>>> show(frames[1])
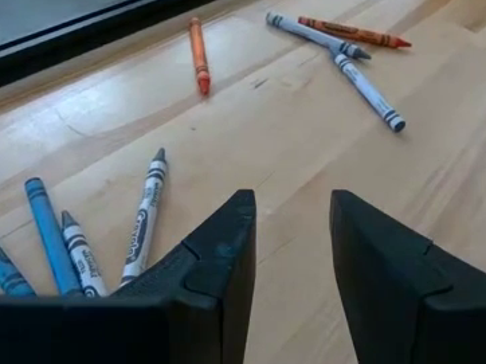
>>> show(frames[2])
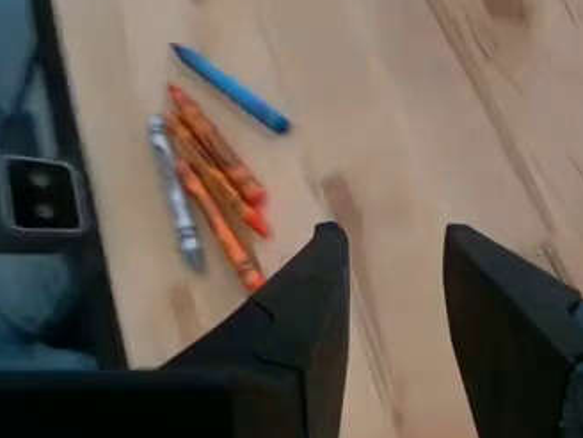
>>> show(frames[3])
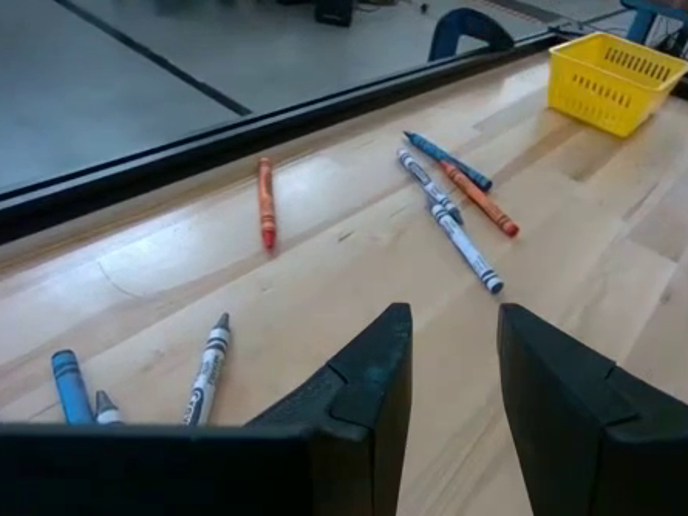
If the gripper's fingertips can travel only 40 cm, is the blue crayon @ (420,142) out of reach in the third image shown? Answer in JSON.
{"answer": false}
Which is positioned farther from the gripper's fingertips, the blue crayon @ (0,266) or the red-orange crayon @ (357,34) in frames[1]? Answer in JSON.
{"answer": "red-orange crayon"}
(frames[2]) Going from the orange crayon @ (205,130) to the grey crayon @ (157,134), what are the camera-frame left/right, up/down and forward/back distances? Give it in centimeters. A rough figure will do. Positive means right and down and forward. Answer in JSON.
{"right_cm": -3, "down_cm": 0, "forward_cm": 1}
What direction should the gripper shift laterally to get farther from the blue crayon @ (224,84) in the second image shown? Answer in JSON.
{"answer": "right"}
